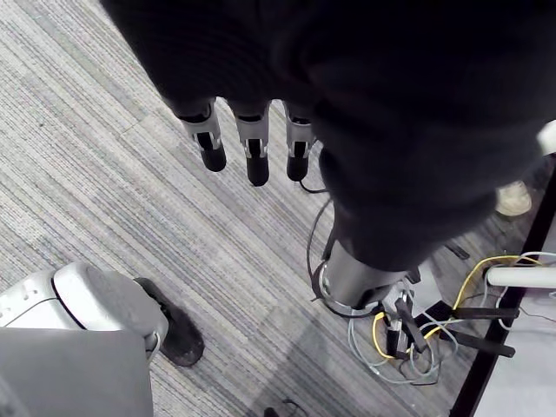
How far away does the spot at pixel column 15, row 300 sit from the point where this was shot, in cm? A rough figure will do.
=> ~20 cm.
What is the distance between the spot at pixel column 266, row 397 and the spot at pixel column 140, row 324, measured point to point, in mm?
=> ~384 mm.
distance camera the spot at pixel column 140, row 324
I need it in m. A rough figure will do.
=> ~0.26 m.
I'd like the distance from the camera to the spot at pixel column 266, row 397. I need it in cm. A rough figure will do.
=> ~52 cm.
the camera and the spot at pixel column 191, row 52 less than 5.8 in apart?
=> Yes.
